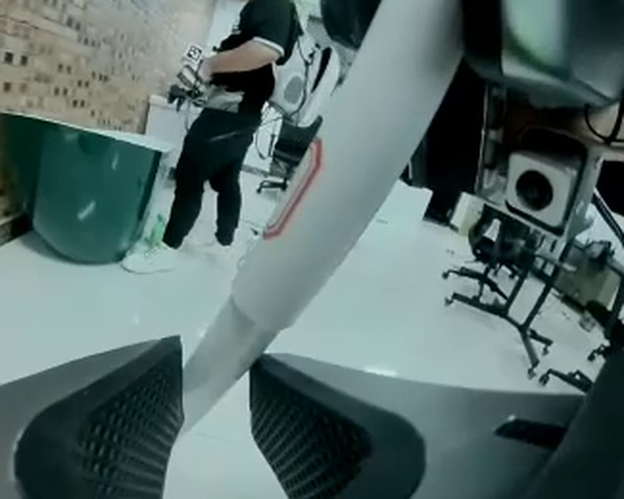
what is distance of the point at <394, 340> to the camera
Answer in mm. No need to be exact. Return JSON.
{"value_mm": 1503}

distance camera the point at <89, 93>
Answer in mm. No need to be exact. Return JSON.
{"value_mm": 1123}

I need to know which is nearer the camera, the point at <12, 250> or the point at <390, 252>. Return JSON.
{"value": "point at <12, 250>"}

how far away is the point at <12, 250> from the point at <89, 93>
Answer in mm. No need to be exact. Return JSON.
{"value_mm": 982}

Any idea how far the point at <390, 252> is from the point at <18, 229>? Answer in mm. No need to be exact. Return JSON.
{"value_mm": 2864}

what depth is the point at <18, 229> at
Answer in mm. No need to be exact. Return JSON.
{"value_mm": 882}

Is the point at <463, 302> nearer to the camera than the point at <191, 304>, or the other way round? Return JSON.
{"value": "point at <191, 304>"}

